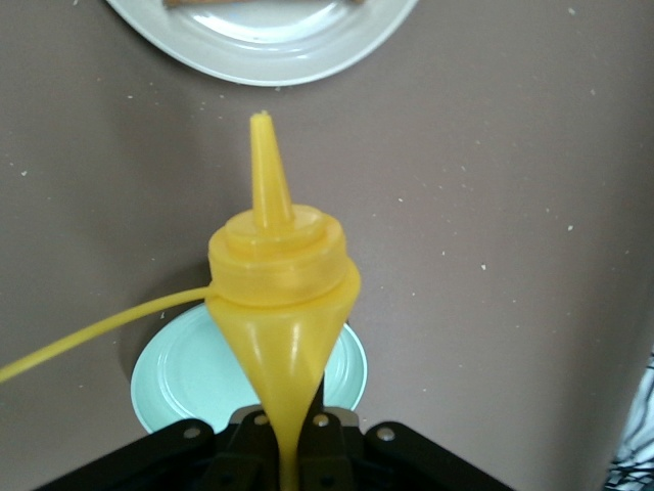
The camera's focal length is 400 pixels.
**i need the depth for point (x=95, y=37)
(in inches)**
~8.9 in

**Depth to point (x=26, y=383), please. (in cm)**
~32.0 cm

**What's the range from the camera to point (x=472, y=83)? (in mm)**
~283 mm

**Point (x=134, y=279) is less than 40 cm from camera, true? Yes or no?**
yes

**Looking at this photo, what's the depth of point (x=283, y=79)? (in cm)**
~23.4 cm

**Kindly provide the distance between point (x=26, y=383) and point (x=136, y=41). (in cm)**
~28.3 cm

